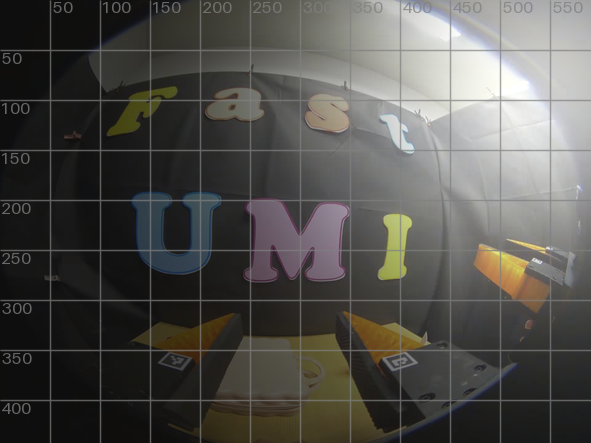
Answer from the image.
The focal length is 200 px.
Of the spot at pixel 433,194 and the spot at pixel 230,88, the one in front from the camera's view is the spot at pixel 230,88.
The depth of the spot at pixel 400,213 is 74 cm.
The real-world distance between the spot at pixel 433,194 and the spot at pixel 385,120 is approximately 50 cm.
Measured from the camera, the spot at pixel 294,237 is 65 cm away.
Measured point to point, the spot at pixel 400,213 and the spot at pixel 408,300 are 46 cm apart.
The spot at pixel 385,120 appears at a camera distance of 84 cm.
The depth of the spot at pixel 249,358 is 37 cm.
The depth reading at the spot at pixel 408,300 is 73 cm.
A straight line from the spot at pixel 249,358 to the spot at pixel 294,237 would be 45 cm long.
